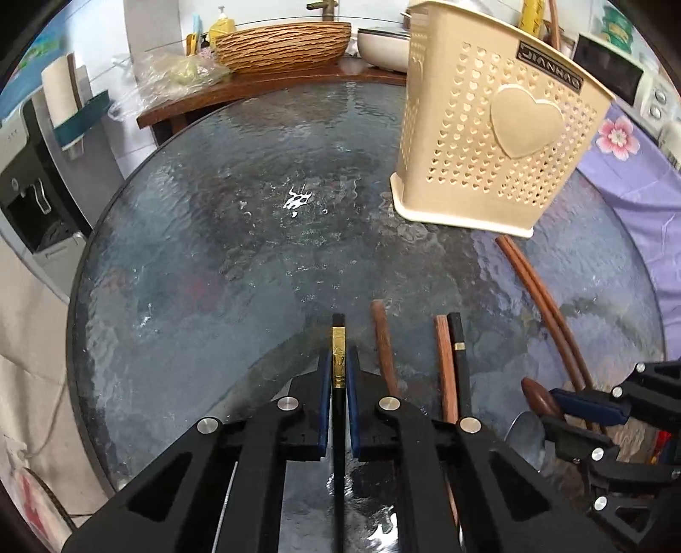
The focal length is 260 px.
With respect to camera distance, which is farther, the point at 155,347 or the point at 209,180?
the point at 209,180

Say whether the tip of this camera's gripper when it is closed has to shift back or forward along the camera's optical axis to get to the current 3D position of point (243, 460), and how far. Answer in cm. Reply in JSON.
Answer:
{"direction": "back", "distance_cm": 7.7}

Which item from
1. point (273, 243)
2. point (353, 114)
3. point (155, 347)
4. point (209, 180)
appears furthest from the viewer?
point (353, 114)

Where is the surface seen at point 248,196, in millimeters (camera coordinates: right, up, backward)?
(-78, 76, -203)

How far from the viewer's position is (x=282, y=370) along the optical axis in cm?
12.9

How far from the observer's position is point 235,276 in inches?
6.27

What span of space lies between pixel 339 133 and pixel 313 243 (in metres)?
0.181

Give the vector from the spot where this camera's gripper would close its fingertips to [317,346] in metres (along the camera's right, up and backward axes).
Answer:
(-0.012, 0.002, -0.006)

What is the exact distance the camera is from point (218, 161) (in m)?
0.240

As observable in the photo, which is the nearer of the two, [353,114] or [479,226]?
[479,226]

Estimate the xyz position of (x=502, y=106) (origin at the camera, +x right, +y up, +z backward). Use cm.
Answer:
(9.2, 10.1, -9.9)

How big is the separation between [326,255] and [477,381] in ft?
0.400

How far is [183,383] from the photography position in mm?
120

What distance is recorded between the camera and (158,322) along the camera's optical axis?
0.139 meters

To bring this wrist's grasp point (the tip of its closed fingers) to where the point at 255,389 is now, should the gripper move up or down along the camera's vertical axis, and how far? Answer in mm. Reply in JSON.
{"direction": "down", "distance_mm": 18}

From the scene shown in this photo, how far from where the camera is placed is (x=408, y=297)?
154 mm

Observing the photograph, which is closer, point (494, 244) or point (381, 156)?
point (494, 244)

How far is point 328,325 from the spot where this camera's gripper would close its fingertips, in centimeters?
2.0

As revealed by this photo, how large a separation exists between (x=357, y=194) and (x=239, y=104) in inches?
13.65

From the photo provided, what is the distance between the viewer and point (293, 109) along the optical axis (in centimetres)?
32.5

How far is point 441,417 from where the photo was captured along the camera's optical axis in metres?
0.116

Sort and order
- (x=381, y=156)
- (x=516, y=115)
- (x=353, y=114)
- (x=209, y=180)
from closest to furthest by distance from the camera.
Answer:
(x=516, y=115) < (x=209, y=180) < (x=381, y=156) < (x=353, y=114)

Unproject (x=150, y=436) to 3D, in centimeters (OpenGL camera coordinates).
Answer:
(-10.8, -8.5, -10.0)

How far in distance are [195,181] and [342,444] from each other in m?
0.259

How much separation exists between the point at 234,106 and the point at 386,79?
1.234 ft

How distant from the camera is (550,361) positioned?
0.426 feet

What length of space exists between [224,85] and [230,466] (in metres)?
0.717
